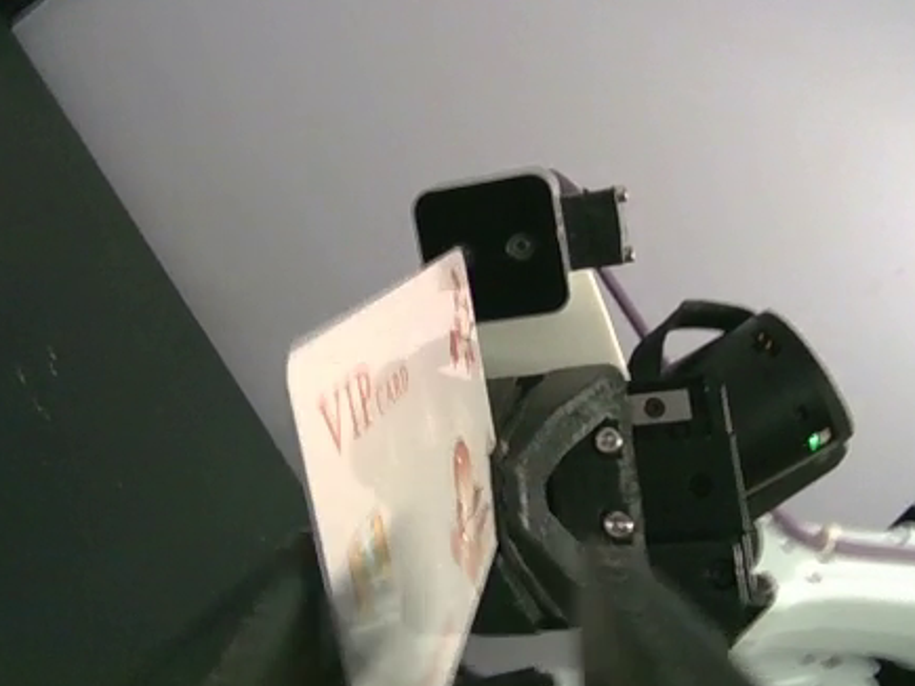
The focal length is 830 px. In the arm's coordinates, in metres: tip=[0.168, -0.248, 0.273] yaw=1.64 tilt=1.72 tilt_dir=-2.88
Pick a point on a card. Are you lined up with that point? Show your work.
Card: at (388, 392)
Going straight down, the gripper lands at: (404, 616)
Offset right in the picture ≈ -0.020 m
Offset up in the picture ≈ 0.013 m
Picture right, in the arm's axes = (cos(yaw), sin(yaw)) = (cos(1.64), sin(1.64)) = (-0.069, 0.998)
Picture up, in the arm's axes = (-sin(yaw), cos(yaw)) = (-0.998, -0.069)
Move = offset right × picture right + offset up × picture up = -0.020 × (-0.069, 0.998) + 0.013 × (-0.998, -0.069) = (-0.012, -0.021) m
Target = tip + move = (0.168, -0.248) + (-0.012, -0.021) = (0.156, -0.269) m
Distance to move = √((-0.012)² + (-0.021)²) = 0.024 m
Lined up (within 0.02 m)? 0.024 ≥ 0.02, so no
